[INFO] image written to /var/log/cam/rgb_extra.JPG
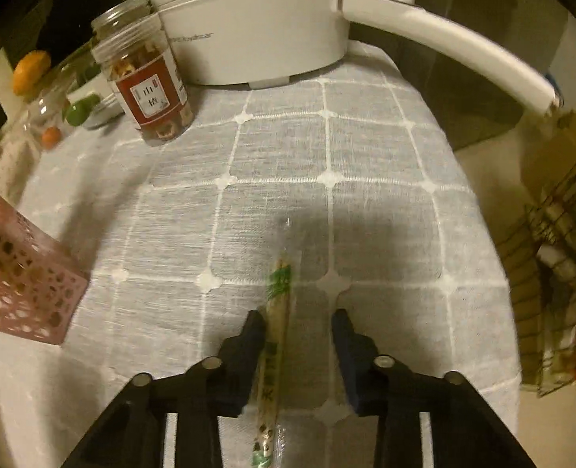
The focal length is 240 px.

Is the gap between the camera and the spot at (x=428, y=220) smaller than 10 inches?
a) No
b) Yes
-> b)
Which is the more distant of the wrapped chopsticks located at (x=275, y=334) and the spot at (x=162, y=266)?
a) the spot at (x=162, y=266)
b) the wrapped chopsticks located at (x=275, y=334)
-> a)
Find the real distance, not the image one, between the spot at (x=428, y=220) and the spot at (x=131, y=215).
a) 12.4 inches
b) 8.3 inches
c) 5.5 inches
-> b)
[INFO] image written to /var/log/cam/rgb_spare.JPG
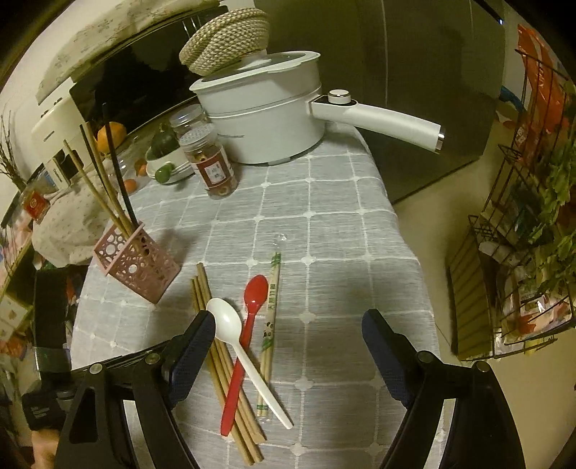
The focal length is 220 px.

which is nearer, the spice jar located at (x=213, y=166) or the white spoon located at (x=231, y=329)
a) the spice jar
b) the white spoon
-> b)
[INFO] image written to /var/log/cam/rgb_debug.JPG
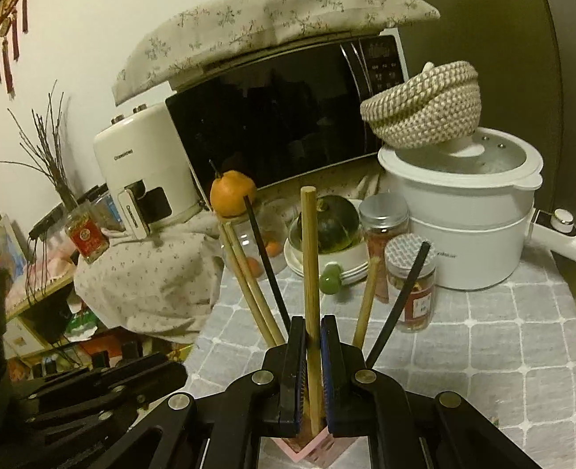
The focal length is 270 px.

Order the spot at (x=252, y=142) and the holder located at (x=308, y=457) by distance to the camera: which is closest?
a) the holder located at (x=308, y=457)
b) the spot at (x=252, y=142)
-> a)
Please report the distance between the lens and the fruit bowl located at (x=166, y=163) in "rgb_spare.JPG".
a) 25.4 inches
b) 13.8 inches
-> b)
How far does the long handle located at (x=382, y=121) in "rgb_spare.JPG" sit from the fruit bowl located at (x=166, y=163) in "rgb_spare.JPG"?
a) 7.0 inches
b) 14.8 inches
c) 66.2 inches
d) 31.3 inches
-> b)
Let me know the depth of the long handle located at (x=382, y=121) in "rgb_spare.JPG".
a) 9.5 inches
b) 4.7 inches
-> a)
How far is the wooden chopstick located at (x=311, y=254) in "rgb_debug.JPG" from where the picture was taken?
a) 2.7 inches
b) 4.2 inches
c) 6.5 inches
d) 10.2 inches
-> b)
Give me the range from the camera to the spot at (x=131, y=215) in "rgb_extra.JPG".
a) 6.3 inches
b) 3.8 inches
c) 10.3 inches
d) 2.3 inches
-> a)
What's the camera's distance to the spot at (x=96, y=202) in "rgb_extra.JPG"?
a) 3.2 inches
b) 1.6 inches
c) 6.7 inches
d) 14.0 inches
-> c)
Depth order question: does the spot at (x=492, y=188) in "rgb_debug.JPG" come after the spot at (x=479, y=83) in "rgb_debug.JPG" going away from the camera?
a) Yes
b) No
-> b)
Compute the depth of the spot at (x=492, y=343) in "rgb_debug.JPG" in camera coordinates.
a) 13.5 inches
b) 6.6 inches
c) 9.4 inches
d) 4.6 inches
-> c)
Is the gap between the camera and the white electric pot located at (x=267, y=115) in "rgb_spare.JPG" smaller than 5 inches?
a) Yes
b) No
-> b)
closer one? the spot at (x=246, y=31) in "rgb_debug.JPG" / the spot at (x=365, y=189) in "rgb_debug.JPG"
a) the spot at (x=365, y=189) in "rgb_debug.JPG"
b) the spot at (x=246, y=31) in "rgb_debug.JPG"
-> b)
